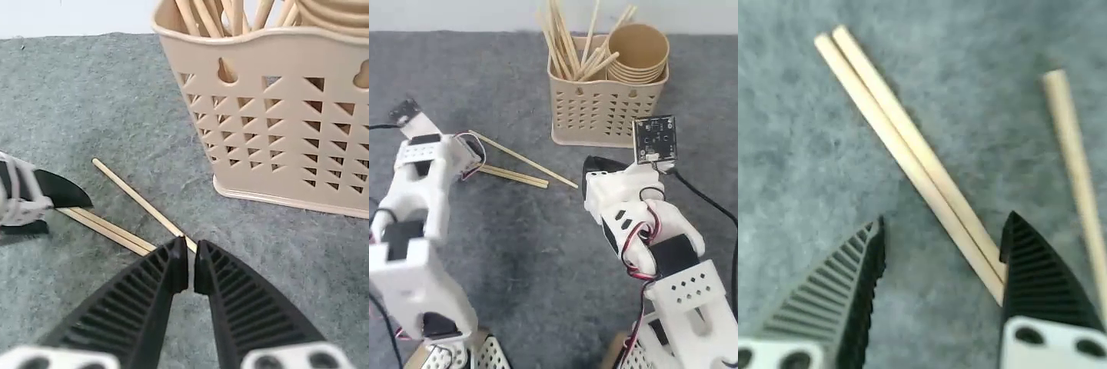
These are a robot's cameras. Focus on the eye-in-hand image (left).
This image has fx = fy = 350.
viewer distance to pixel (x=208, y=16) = 21 centimetres
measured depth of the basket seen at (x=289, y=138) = 21 centimetres
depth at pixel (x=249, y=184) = 28 centimetres
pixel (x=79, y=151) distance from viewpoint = 38 centimetres
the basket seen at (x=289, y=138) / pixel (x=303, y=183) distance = 5 centimetres
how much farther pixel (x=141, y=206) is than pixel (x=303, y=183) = 7 centimetres
